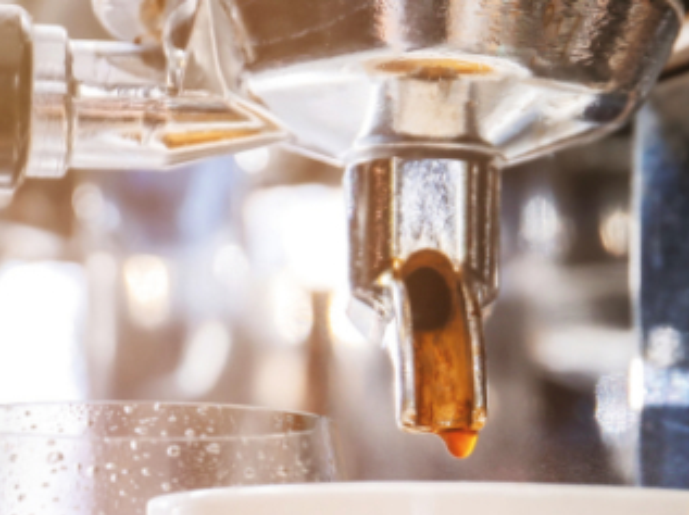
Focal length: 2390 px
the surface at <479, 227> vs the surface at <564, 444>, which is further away the surface at <564, 444>
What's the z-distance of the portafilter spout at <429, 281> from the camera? 353 millimetres
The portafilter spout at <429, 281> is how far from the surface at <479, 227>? 11 millimetres
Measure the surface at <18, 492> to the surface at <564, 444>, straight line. 110 millimetres
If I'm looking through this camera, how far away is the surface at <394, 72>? 341 millimetres
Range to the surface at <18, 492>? 371 millimetres
